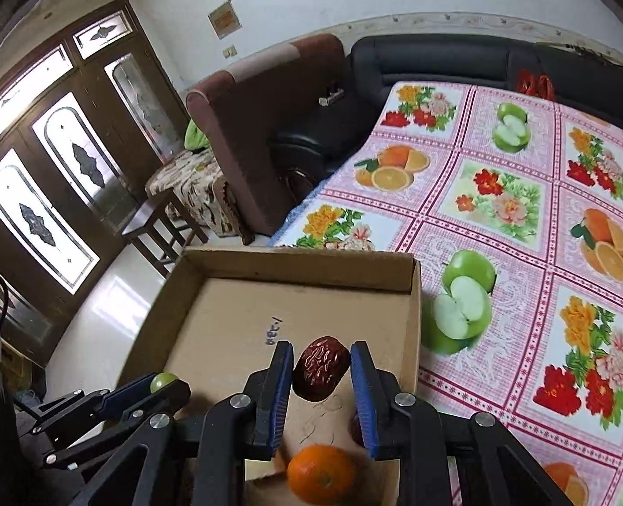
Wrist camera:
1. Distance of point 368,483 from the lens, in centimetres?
I'd say 10.7cm.
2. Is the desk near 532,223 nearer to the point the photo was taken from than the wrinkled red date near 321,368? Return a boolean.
false
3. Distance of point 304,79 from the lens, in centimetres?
119.4cm from the camera.
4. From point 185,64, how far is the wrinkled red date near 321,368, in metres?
The distance is about 3.187m.
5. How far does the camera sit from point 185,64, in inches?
Depth: 83.7in.
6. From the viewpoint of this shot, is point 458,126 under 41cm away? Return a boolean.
true
